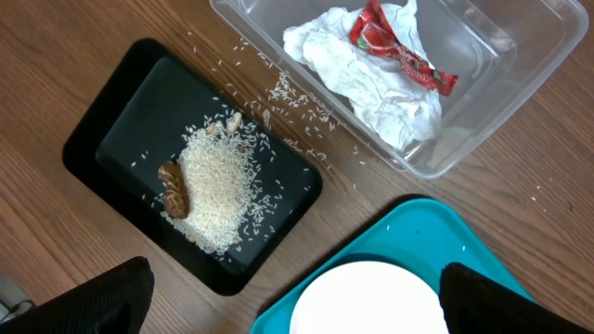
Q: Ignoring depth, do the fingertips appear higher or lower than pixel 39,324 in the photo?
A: Higher.
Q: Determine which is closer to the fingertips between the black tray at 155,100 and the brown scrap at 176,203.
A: The brown scrap.
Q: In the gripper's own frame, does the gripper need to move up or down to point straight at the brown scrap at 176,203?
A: Down.
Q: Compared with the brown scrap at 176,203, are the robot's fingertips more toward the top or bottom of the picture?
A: Bottom.
